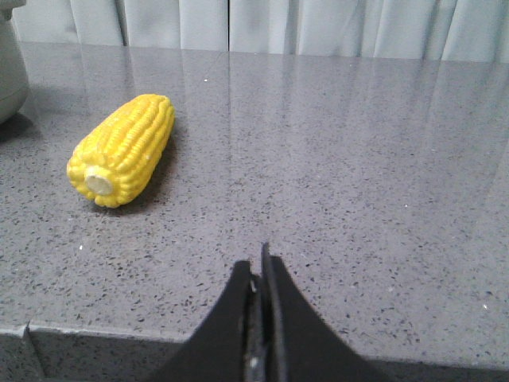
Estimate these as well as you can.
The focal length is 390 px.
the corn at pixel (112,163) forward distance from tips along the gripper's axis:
13.9 centimetres
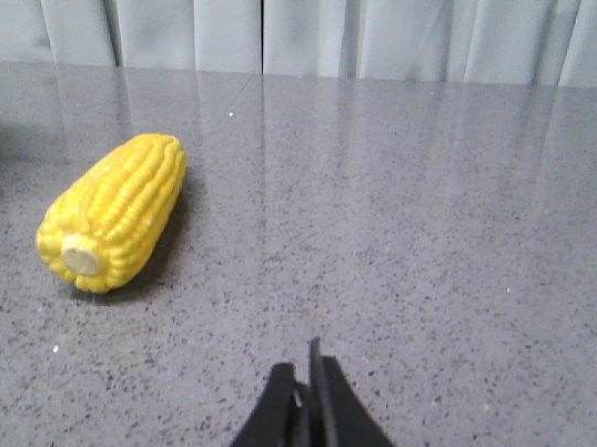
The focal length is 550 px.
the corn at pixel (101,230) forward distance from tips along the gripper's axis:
13.9 centimetres
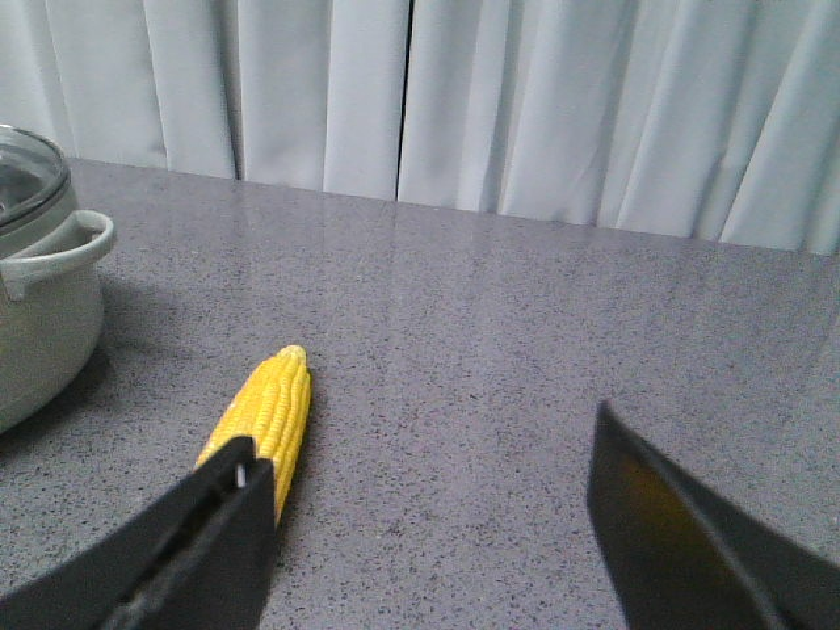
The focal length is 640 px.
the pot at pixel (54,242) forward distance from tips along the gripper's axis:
26.5 centimetres
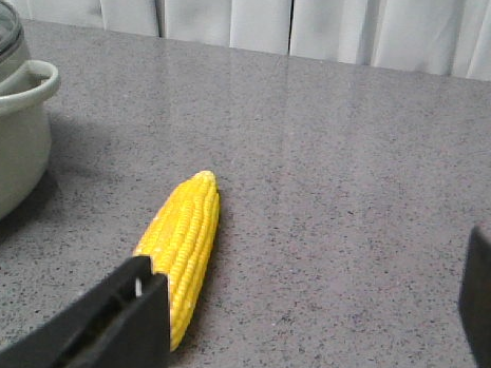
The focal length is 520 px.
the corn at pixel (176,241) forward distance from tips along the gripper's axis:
21.0 centimetres
